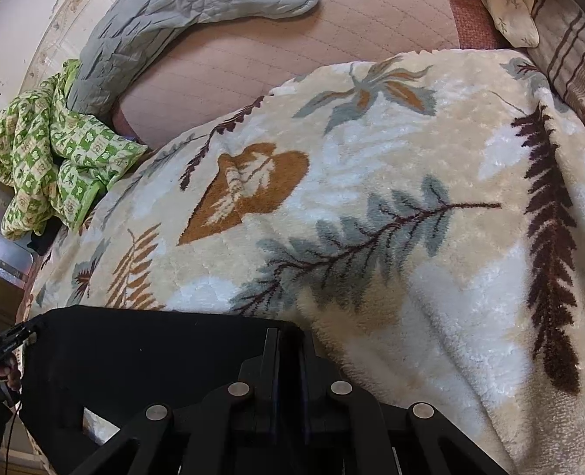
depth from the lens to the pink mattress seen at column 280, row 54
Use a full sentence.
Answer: The z-distance from the camera to the pink mattress seen at column 280, row 54 is 13.3 inches.
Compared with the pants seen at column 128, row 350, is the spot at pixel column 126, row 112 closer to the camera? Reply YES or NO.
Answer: NO
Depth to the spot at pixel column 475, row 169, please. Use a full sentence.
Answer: The camera is separated from the spot at pixel column 475, row 169 by 6.1 inches.
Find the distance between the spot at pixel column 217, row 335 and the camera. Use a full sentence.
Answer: Seen from the camera, the spot at pixel column 217, row 335 lies at a depth of 6.8 inches.
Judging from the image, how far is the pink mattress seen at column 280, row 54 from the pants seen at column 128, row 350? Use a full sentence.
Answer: The 3D distance between the pink mattress seen at column 280, row 54 and the pants seen at column 128, row 350 comes to 16.8 inches.
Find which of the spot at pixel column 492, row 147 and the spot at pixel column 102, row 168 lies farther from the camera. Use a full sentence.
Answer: Of the spot at pixel column 492, row 147 and the spot at pixel column 102, row 168, the one sitting further away is the spot at pixel column 102, row 168.
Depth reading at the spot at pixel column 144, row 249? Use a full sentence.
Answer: From where the picture was taken, the spot at pixel column 144, row 249 is about 11.3 inches away.
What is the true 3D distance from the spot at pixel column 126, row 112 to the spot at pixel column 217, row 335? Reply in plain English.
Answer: Straight-line distance, the spot at pixel column 126, row 112 to the spot at pixel column 217, row 335: 21.2 inches.
